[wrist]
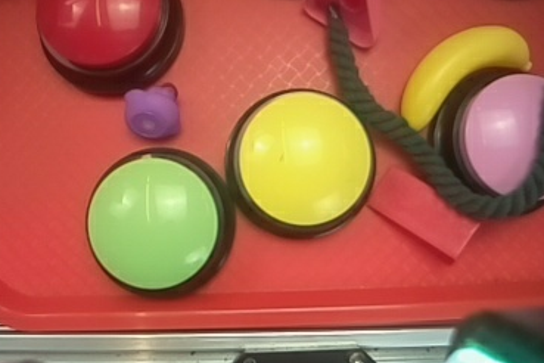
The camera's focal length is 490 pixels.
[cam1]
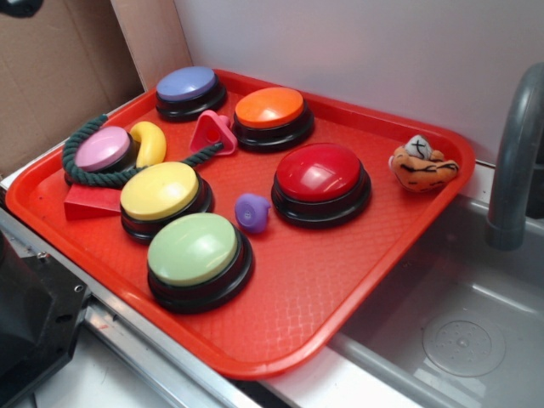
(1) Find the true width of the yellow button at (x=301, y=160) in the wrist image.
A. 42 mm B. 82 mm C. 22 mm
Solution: B. 82 mm
